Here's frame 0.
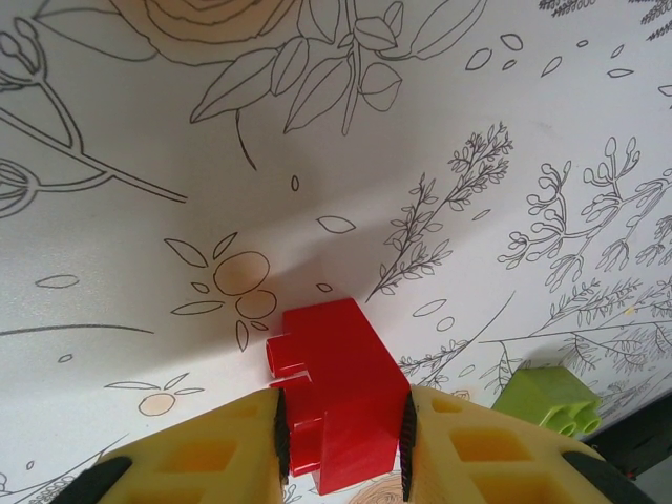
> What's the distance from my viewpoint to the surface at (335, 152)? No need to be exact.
about 9 cm
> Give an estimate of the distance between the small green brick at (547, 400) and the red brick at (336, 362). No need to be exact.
about 10 cm
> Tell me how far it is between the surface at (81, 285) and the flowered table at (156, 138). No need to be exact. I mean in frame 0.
about 3 cm
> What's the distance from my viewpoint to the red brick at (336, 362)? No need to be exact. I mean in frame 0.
about 9 cm
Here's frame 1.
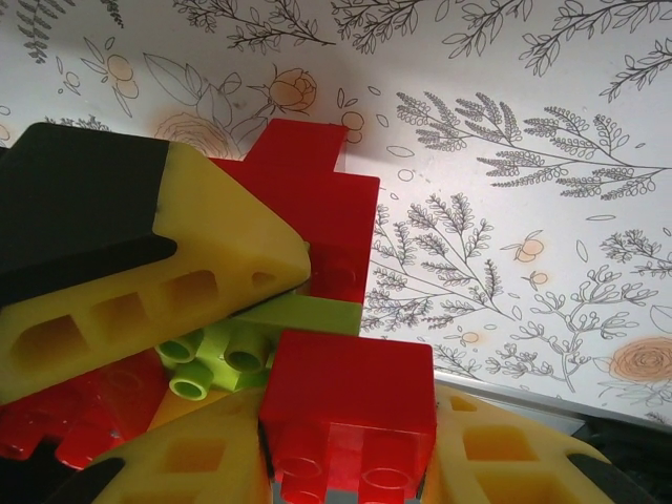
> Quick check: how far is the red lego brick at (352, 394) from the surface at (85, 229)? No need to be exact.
about 5 cm
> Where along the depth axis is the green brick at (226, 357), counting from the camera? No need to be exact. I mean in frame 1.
about 9 cm
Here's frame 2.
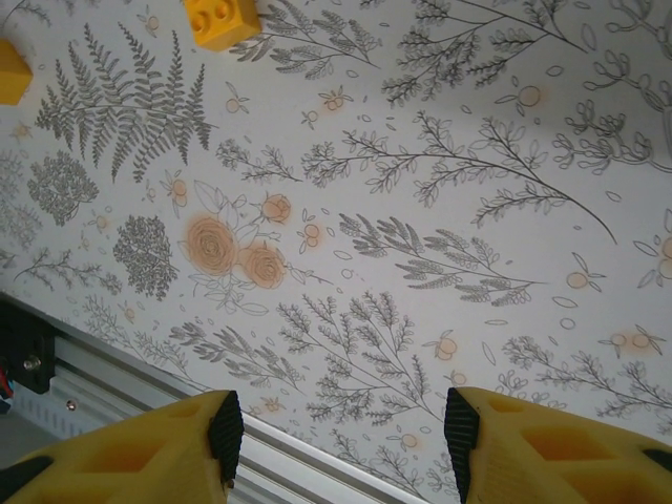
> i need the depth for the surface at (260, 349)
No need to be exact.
about 28 cm
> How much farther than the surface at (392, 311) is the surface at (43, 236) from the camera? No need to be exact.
about 10 cm
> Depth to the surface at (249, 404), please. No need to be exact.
about 29 cm
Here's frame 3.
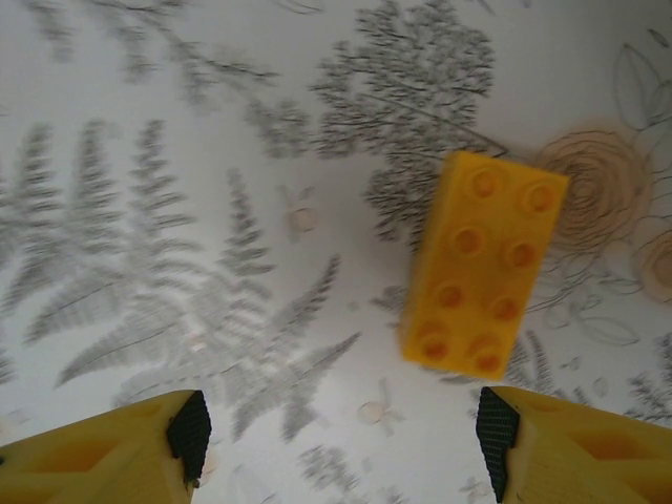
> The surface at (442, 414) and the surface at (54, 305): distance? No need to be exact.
about 14 cm
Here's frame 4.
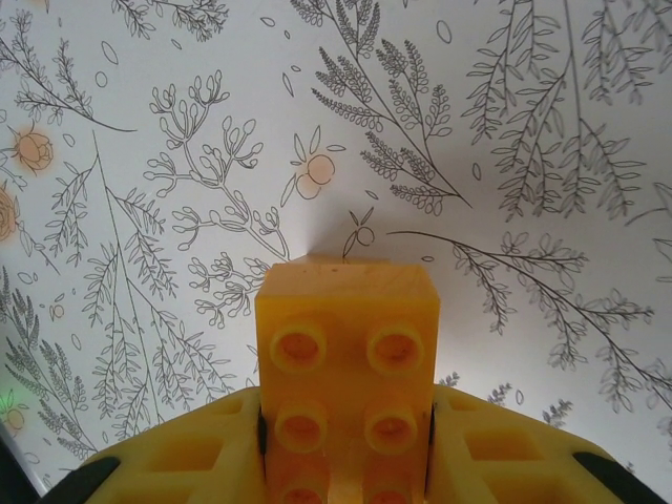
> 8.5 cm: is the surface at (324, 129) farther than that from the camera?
yep
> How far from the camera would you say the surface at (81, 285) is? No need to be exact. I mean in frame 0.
about 8 cm
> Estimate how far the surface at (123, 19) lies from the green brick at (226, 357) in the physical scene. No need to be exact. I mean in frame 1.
about 14 cm
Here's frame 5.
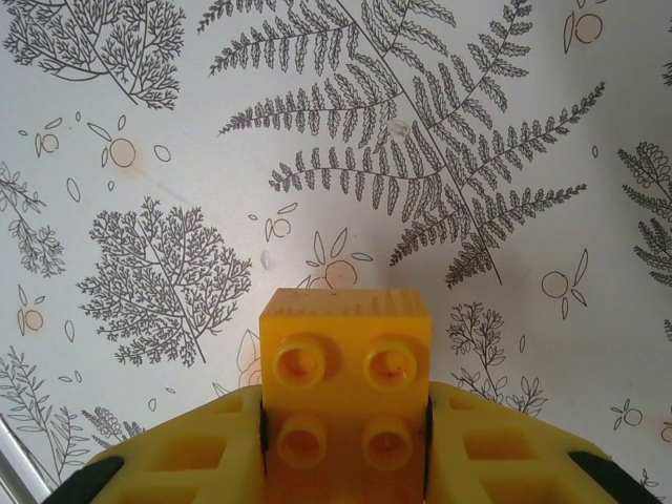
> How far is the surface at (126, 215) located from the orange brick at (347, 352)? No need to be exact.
about 10 cm
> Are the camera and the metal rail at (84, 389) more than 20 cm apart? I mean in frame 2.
yep
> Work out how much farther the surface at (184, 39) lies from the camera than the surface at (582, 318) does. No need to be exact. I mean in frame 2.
about 4 cm
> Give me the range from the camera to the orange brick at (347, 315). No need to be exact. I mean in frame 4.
about 7 cm
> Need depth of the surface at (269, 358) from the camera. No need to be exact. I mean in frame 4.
about 7 cm
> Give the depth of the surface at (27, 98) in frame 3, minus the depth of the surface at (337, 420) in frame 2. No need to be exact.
-14 cm
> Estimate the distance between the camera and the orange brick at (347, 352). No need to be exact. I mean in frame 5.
about 8 cm
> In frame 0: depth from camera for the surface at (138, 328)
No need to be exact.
about 9 cm
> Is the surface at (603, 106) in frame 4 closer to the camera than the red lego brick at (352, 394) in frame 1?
nope
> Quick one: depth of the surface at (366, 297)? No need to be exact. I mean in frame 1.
about 23 cm
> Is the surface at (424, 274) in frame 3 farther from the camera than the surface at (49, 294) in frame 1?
yep
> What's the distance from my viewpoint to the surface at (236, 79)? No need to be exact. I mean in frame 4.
about 15 cm
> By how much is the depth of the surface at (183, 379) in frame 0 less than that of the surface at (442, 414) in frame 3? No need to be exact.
4 cm
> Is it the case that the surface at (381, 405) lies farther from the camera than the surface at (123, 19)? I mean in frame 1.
nope
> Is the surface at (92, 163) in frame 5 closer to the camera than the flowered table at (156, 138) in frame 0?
nope
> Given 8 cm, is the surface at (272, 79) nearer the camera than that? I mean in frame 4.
nope
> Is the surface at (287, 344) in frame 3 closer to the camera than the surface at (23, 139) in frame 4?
yep
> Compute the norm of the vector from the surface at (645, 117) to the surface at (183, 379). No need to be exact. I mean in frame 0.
about 15 cm
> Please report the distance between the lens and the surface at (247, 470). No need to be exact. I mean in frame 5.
about 6 cm
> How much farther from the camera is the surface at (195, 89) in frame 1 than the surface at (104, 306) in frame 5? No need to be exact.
2 cm
